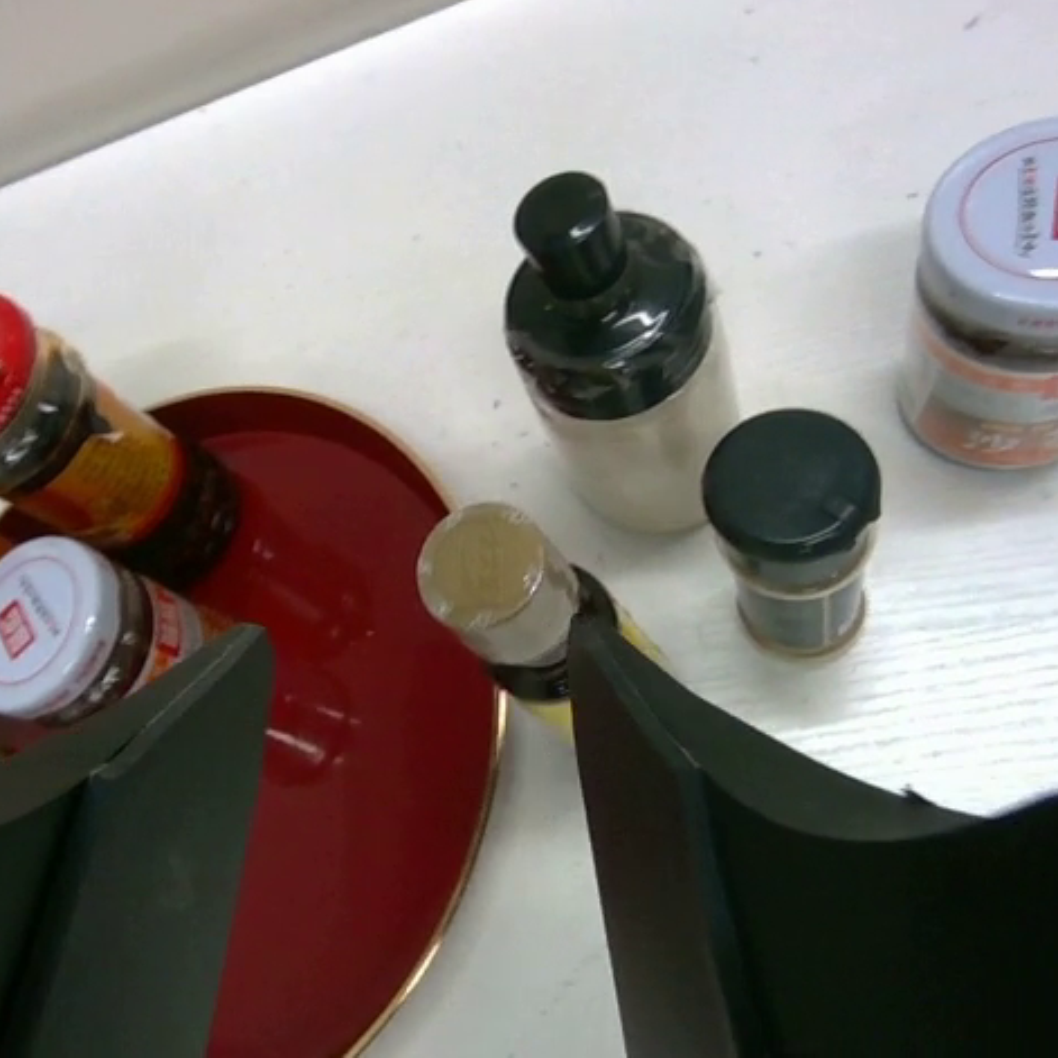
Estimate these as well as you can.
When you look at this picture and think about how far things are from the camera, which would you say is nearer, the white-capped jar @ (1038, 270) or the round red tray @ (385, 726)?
The white-capped jar sits closer.

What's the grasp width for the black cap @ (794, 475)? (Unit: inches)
About 1.6 in, judging by the image.

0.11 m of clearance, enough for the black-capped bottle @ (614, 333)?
yes

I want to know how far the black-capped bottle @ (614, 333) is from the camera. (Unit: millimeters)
It's 238 mm away.

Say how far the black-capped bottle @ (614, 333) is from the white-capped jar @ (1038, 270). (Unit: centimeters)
Looks like 10.6 cm.

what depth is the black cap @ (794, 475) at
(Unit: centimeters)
That's 21.3 cm.

